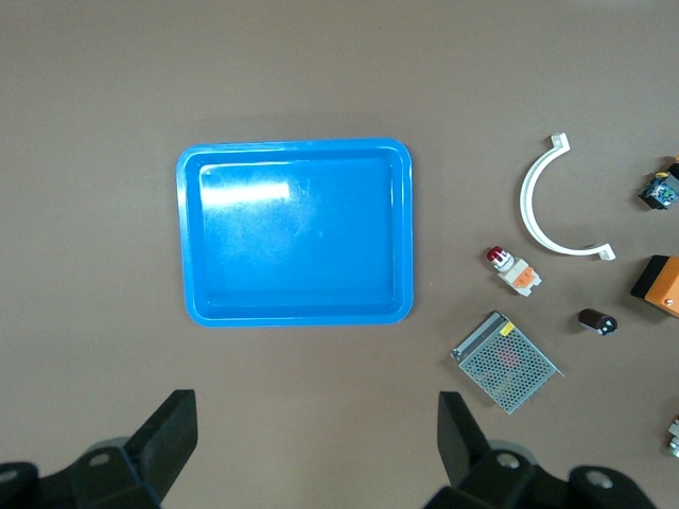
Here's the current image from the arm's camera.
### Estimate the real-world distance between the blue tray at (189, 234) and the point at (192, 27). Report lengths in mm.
300

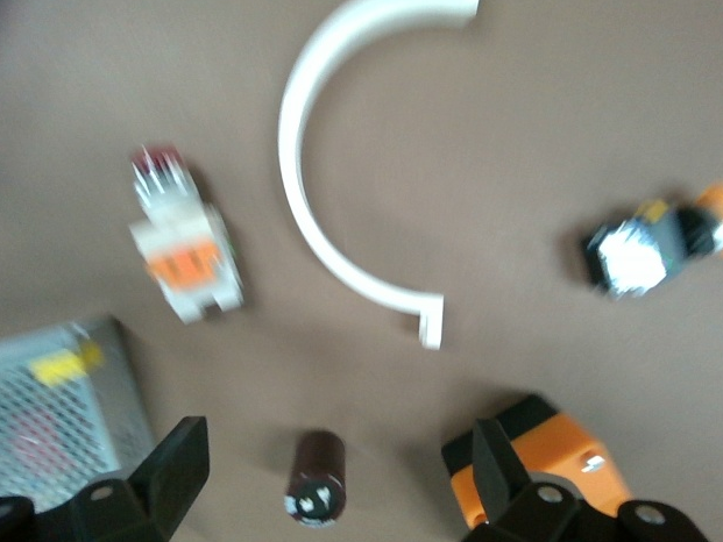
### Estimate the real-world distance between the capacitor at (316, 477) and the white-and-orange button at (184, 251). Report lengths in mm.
127

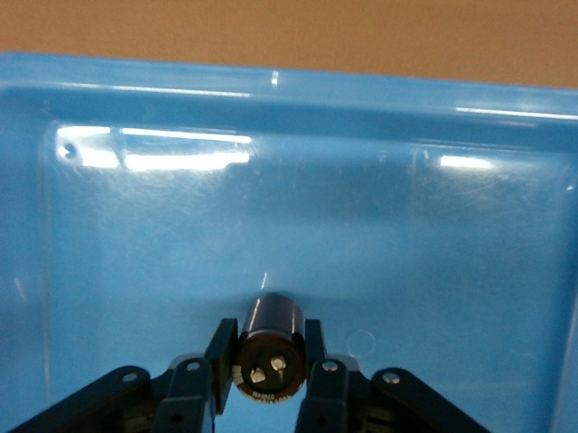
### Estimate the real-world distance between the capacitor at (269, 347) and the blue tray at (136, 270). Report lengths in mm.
93

